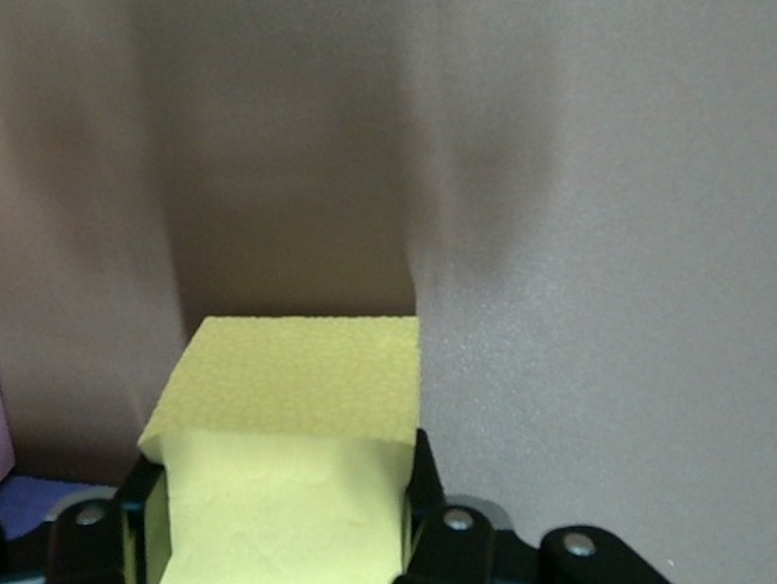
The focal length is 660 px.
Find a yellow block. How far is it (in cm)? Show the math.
Position in the image: (280, 432)
Edge pixels: (168, 476), (408, 476)
Apparent size = 408 - 168 = 240 px
Real size: about 4.8 cm
Distance from the camera = focal length * real size / apparent size = 660 * 4.8 / 240 = 13.2 cm
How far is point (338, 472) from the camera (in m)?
0.13
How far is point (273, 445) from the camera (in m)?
0.13
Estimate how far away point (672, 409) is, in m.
0.18
